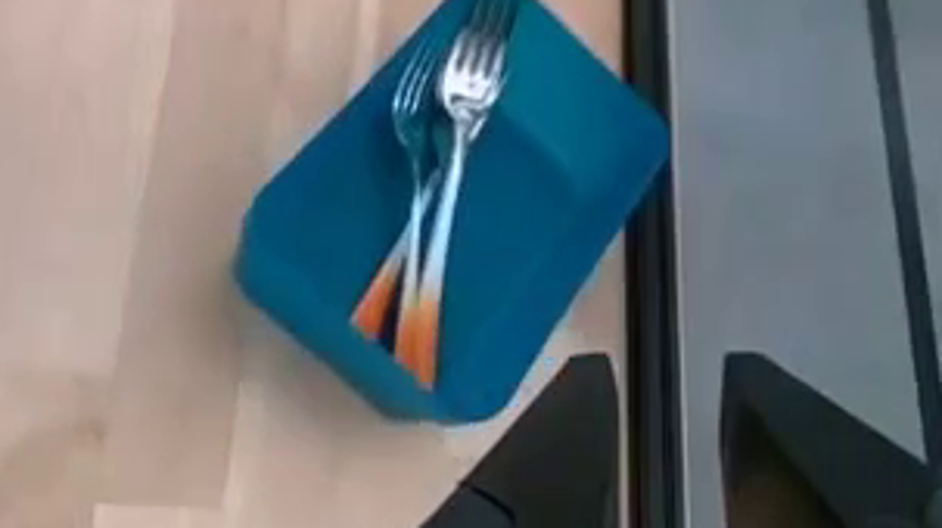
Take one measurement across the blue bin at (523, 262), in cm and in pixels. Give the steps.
True size ≈ 19.2 cm
Edges: (323, 361), (604, 66)
Apparent size = √((604 − 323)² + (361 − 66)²) = 407 px
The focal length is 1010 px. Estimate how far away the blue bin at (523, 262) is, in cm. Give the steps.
Distance from the camera = focal length × true size / apparent size = 1010 × 19.2 / 407 = 47.6 cm
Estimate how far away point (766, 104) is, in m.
1.846
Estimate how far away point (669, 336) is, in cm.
51.6
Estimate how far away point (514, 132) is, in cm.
52.2
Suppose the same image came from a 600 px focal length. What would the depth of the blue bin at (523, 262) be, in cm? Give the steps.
Distance from the camera = focal length × true size / apparent size = 600 × 19.2 / 407 = 28.3 cm
